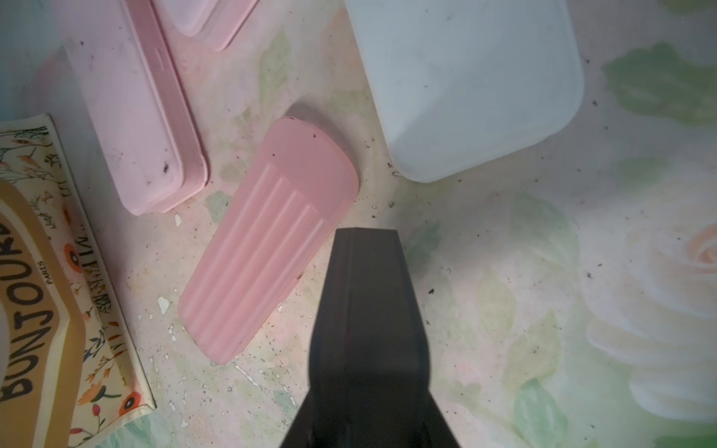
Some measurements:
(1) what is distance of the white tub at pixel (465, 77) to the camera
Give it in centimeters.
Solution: 11.8
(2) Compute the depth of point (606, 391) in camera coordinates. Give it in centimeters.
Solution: 14.1
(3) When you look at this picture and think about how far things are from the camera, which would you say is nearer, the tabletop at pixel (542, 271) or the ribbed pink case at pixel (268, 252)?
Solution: tabletop
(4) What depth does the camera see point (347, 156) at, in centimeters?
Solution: 17.7
